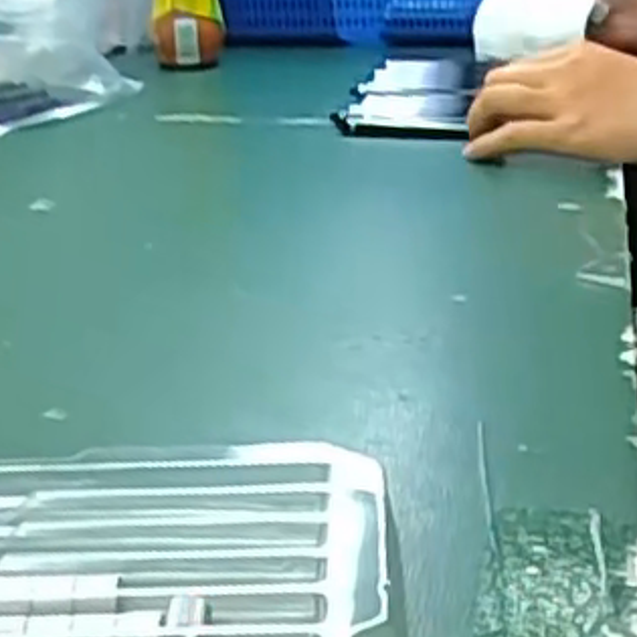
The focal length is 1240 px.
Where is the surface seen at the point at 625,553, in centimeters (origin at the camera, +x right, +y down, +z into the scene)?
(7.2, 5.5, 29.0)

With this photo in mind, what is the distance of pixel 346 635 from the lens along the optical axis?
0.769 feet

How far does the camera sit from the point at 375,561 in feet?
0.85

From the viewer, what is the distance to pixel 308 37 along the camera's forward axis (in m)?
1.19

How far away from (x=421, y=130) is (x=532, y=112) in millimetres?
105

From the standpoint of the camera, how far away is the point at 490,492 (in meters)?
0.32

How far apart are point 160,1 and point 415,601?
0.85 m

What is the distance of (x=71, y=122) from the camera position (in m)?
0.83

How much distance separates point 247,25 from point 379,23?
12.4 cm

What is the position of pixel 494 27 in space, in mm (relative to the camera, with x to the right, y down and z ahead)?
(143, -236, 1014)

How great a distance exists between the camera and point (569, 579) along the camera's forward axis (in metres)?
0.28

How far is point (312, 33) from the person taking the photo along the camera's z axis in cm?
118.5

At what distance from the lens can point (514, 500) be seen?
0.32 meters

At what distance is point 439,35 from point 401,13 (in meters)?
0.04

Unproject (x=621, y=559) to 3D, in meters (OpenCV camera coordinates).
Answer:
(0.071, 0.056, 0.289)

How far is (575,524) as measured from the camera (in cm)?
30.2
